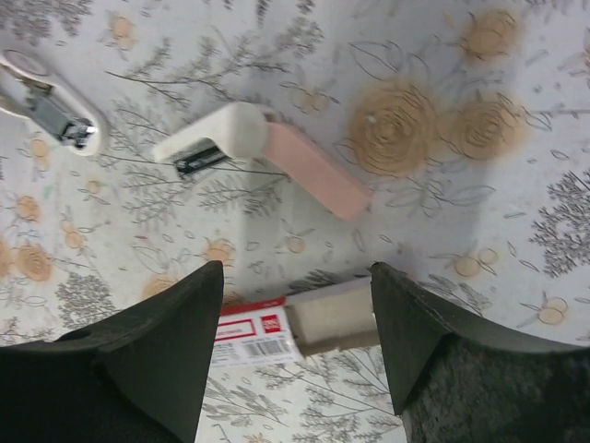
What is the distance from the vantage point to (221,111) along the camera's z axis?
0.163 metres

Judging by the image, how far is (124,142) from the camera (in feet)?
0.686

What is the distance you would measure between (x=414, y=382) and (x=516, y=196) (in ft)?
0.385

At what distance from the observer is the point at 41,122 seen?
19.8cm

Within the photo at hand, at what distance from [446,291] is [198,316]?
0.132 m

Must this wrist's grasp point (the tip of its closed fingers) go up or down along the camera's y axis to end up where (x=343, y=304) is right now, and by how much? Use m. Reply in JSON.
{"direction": "down", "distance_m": 0.025}

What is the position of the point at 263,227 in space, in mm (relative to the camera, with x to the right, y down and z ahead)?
(-20, 1, 203)

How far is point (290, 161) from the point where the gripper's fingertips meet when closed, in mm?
51

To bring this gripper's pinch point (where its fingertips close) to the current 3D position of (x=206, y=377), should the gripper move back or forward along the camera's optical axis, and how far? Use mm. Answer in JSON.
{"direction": "back", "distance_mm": 25}

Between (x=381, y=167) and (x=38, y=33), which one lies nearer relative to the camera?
(x=381, y=167)

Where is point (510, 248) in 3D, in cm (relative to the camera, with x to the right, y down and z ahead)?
(10.4, 1.1, 17.5)

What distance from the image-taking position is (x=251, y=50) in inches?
7.05

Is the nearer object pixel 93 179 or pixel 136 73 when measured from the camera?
pixel 136 73

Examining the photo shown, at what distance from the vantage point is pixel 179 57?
18.8 cm

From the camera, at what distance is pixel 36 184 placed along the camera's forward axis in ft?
0.760

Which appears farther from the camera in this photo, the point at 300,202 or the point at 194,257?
the point at 194,257

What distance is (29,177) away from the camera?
0.232 m

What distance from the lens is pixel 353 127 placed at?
6.99 inches

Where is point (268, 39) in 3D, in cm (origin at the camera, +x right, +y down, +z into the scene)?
(-1.4, -9.1, 17.6)

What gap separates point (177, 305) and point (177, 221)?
127mm

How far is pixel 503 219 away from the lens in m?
0.172

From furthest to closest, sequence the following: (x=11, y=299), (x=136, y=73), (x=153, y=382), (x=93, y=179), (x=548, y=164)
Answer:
(x=11, y=299)
(x=93, y=179)
(x=136, y=73)
(x=548, y=164)
(x=153, y=382)

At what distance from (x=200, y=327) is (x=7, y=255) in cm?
22.3

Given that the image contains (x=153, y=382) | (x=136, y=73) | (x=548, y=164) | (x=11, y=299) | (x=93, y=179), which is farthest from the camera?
(x=11, y=299)

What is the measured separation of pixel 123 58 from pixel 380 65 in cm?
13.8

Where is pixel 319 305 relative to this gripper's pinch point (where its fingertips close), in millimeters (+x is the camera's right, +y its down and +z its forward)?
(13, 27, 55)

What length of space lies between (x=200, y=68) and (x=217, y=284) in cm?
11.7
